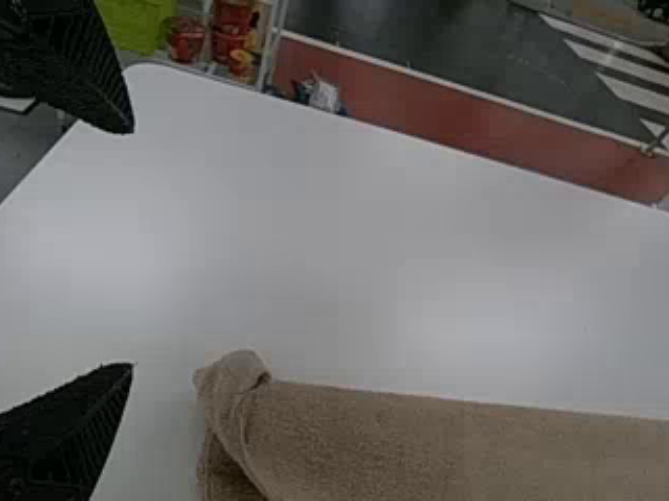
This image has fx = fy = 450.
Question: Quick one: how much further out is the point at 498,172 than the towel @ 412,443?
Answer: How much farther the point at 498,172 is than the towel @ 412,443 from the camera: 35.8 cm.

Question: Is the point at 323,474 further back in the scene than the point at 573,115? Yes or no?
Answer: No.

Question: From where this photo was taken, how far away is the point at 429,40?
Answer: Judging by eye, the point at 429,40 is 376.6 cm from the camera.

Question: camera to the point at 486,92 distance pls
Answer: The point at 486,92 has a depth from the camera of 327.7 cm.

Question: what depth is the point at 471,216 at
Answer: From where the picture was taken, the point at 471,216 is about 53.0 cm away.

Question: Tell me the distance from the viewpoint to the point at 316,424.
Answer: The depth of the point at 316,424 is 25.5 cm.

